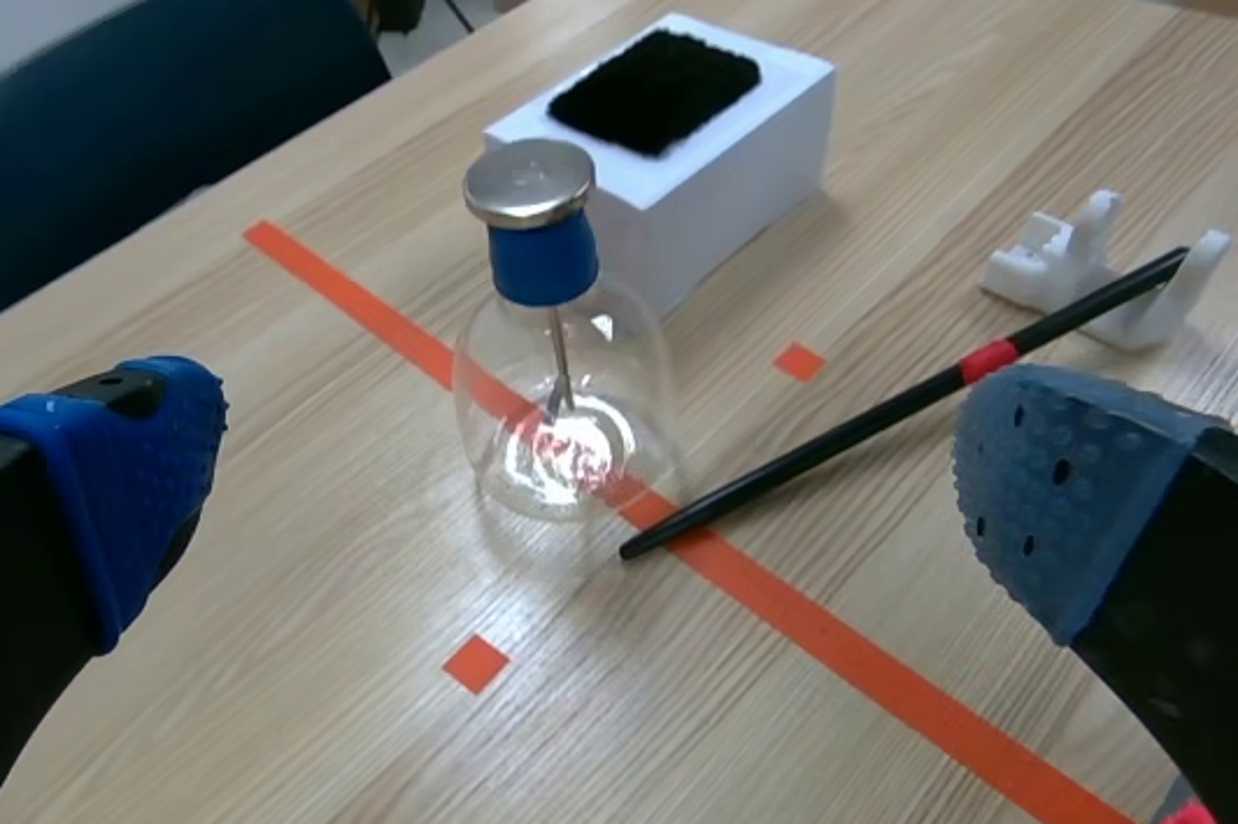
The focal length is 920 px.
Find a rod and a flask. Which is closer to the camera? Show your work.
Rod: at (843, 438), depth ≈ 39.9 cm
Flask: at (552, 415), depth ≈ 36.2 cm
Depths: 36.2 < 39.9
Answer: flask
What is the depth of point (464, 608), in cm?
38.8
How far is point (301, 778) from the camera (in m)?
0.349
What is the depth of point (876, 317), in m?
0.468
